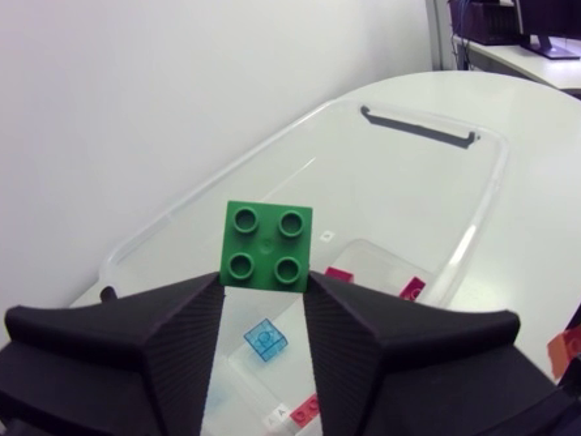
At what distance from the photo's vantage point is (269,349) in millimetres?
275

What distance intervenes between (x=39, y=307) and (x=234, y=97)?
54.6 cm

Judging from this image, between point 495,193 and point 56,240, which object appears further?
point 56,240

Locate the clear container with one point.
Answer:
(430, 183)

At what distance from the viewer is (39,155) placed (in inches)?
12.13

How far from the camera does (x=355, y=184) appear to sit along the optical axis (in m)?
0.339

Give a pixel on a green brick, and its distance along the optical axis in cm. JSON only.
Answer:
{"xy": [270, 246], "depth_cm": 10.3}

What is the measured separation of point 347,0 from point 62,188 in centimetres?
85.6

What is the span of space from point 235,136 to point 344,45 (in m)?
0.450

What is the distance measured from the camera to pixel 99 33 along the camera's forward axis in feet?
1.012

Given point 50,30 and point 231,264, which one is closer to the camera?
point 231,264

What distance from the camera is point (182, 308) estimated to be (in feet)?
0.197

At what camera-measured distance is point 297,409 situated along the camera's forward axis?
0.221 meters

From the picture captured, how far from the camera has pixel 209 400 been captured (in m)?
0.261

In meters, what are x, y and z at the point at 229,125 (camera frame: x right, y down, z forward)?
(-0.120, -0.182, 0.555)

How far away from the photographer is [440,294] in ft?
0.388

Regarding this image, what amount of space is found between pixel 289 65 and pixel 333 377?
2.202 ft

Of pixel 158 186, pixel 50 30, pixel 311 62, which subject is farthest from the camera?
pixel 311 62

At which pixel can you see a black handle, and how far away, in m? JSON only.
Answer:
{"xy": [439, 136], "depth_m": 0.233}

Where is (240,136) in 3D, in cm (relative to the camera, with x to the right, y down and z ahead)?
(-10.1, -16.8, 58.5)
